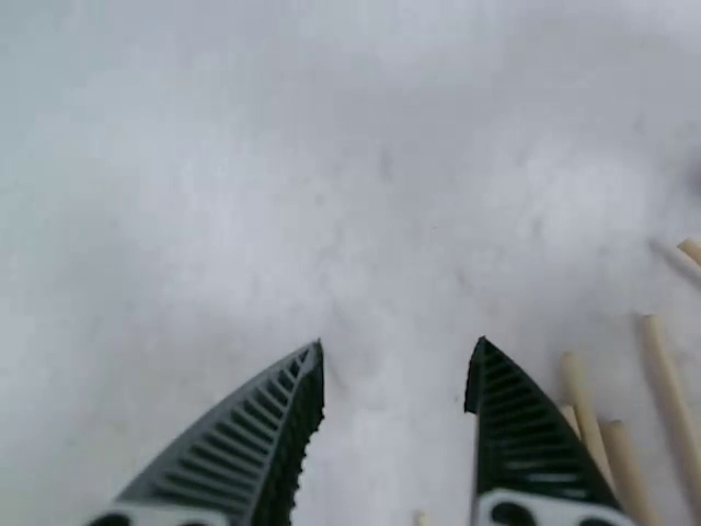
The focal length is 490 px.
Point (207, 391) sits 7 inches from the camera.
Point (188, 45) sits 10 inches from the camera.
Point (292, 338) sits 7 inches from the camera.
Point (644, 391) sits 6 inches from the camera.
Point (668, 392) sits 6 inches from the camera.
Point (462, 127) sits 8 inches from the camera.
